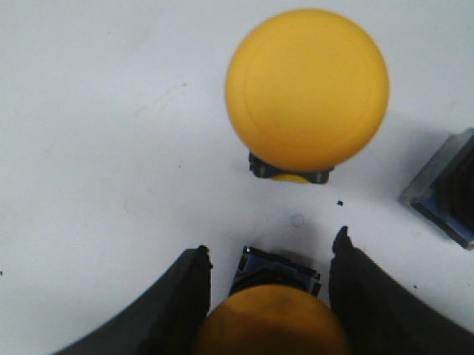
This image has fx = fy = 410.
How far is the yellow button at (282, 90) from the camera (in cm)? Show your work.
Physical size: about 3.8 cm
Opposite edges: (226, 90), (388, 90)
Size in the image = 388 - 226 = 162 px
Depth = focal length * physical size / size in the image = 410 * 3.8 / 162 = 9.6 cm
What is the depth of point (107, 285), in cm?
16.8
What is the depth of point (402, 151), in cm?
17.0
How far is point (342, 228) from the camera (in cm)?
16.6
